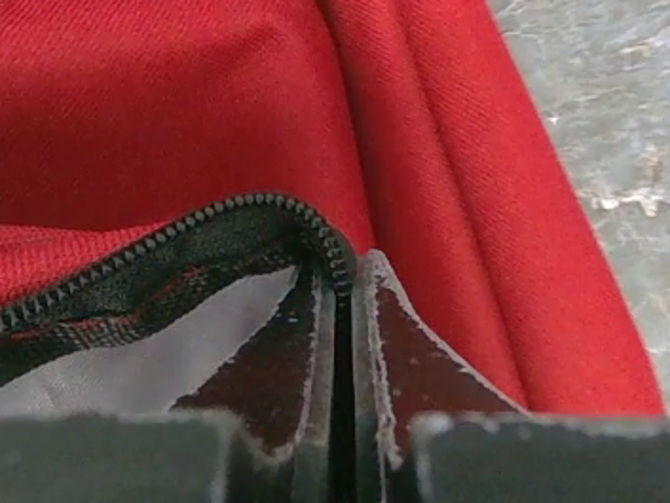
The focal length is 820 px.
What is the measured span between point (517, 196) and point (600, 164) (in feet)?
0.227

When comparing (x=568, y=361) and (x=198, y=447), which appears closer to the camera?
(x=198, y=447)

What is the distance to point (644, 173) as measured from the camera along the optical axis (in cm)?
24.8

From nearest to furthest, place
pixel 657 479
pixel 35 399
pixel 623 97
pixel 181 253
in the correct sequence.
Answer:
pixel 657 479, pixel 181 253, pixel 35 399, pixel 623 97

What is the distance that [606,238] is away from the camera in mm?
250

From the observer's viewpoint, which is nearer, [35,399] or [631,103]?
[35,399]

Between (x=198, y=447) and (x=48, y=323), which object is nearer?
(x=198, y=447)

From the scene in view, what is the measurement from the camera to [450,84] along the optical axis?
192 millimetres

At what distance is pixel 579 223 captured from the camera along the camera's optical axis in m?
0.195

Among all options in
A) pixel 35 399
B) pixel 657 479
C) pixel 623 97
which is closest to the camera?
pixel 657 479

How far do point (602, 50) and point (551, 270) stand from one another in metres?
0.086

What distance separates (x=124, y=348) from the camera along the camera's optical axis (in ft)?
0.609

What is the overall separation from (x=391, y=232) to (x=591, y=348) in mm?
54

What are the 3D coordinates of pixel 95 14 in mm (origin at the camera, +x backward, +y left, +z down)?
(-183, 54, -54)

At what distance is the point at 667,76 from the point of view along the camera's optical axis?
0.798ft

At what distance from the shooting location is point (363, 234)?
20.1 centimetres

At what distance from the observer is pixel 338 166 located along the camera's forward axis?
0.197 meters

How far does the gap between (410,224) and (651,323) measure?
0.348ft

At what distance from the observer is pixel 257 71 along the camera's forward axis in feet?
0.618

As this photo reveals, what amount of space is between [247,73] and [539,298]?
8.6cm

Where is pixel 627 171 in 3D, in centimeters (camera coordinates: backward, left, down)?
(-24.8, -9.0, -2.5)

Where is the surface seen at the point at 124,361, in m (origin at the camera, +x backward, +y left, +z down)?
(-0.186, 0.046, 0.024)
